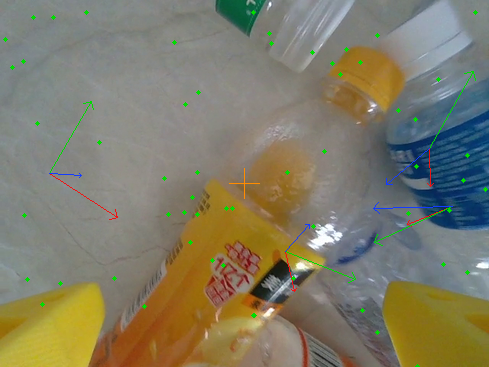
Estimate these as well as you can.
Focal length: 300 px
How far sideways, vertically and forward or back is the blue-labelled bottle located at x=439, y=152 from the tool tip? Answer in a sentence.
It needs 8.0 cm to the right, 3.1 cm up and 4.5 cm forward.
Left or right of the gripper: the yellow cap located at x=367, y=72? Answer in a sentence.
The answer is right.
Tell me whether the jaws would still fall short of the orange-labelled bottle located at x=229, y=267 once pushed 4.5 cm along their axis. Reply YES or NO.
NO
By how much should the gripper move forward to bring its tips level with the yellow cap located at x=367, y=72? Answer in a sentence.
That'd be 6.2 cm.
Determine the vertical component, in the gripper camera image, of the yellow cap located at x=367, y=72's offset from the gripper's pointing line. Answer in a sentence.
Move 6.0 cm up.
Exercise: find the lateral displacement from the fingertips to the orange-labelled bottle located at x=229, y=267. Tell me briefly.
0.5 cm to the left, roughly.
